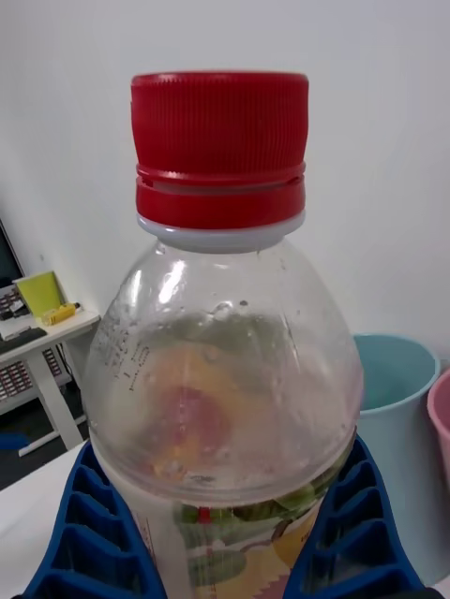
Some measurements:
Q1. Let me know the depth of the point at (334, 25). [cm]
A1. approximately 37.0 cm

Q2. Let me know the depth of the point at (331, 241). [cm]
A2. approximately 47.8 cm

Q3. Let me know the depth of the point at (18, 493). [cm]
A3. approximately 72.6 cm

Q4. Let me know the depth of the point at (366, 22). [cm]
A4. approximately 34.7 cm

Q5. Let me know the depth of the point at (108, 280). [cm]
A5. approximately 130.1 cm

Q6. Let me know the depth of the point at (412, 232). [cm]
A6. approximately 38.9 cm

